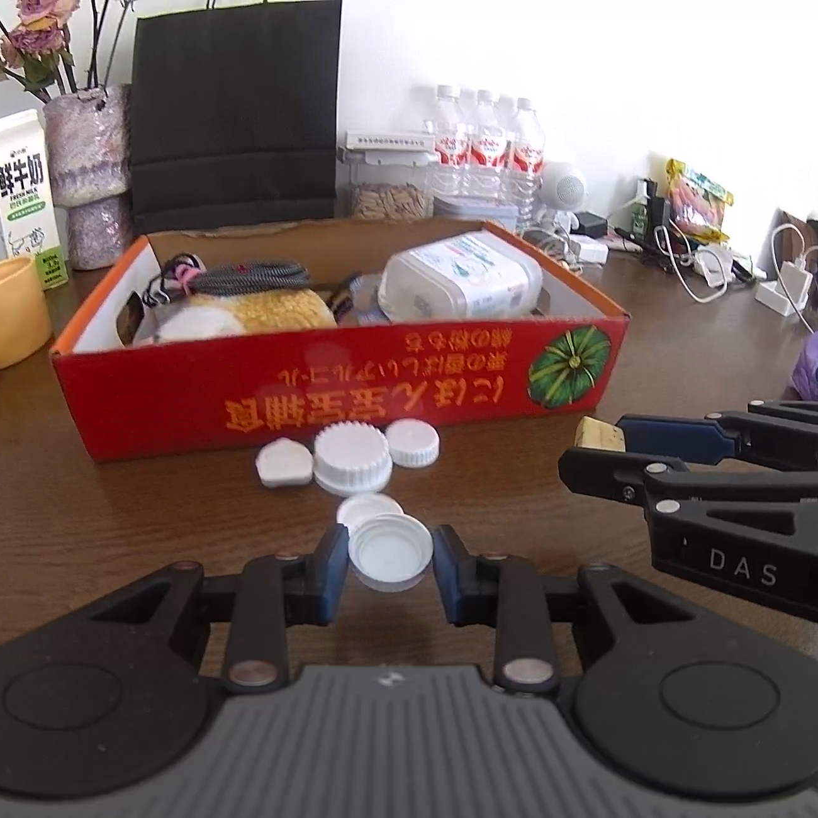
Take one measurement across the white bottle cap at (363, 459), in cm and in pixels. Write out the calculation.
Actual size ≈ 3.7 cm
Endpoints: (314, 459), (391, 459)
Apparent size = 391 - 314 = 77 px
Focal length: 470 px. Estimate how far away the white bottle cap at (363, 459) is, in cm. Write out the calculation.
Distance from the camera = focal length · actual size / apparent size = 470 · 3.7 / 77 = 22.6 cm
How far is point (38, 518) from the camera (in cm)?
19.2
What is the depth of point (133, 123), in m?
0.408
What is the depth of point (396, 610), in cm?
17.7
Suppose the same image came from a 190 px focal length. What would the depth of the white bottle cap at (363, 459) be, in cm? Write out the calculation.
Distance from the camera = focal length · actual size / apparent size = 190 · 3.7 / 77 = 9.1 cm
